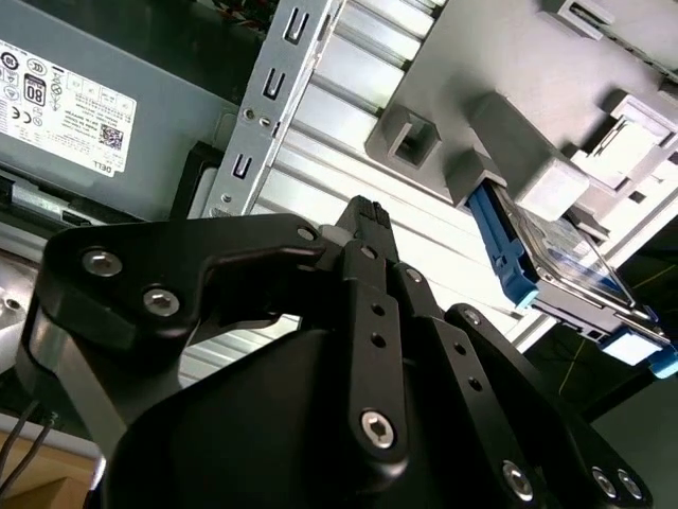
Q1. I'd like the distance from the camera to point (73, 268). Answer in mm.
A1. It's roughly 70 mm from the lens.

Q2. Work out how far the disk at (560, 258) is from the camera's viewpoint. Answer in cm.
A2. It's 25.8 cm away.

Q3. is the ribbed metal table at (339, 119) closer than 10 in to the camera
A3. no

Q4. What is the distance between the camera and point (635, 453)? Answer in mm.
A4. It's roughly 1589 mm from the lens.

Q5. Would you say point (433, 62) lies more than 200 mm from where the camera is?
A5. yes

